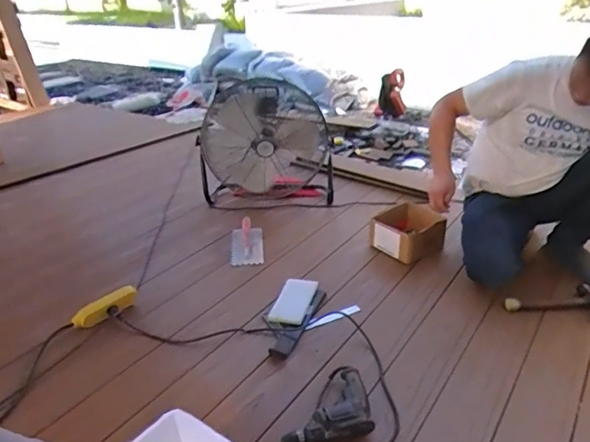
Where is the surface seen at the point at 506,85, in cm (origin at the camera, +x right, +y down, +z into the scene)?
(63.1, -40.4, 143.9)

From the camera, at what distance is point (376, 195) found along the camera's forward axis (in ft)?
7.405

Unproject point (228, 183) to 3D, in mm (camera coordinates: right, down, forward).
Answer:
(-305, -172, 2219)

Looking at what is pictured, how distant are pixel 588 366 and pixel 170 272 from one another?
1289 millimetres

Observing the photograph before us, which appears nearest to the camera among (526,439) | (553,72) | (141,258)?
(526,439)

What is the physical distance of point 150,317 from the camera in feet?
4.765

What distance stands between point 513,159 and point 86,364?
4.682 ft

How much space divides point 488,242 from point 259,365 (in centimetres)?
88.7

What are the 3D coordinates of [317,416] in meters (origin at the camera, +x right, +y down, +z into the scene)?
(0.050, 0.431, 1.060)

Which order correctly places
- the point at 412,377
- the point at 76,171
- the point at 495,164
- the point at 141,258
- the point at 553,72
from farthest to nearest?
the point at 76,171 > the point at 141,258 > the point at 495,164 > the point at 553,72 > the point at 412,377

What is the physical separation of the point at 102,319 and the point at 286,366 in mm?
566

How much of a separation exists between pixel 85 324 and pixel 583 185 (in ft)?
5.152

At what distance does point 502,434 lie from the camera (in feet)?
3.524

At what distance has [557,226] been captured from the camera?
1.636 metres

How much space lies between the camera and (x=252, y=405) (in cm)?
116.9

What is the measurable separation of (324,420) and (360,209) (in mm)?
1182

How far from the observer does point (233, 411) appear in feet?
3.771

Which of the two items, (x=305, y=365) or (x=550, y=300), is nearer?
(x=305, y=365)

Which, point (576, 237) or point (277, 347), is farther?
point (576, 237)

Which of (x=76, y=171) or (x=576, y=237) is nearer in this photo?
(x=576, y=237)

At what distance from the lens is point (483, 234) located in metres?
1.651

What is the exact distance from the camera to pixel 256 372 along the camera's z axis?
4.104 ft

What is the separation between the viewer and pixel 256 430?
3.612 ft
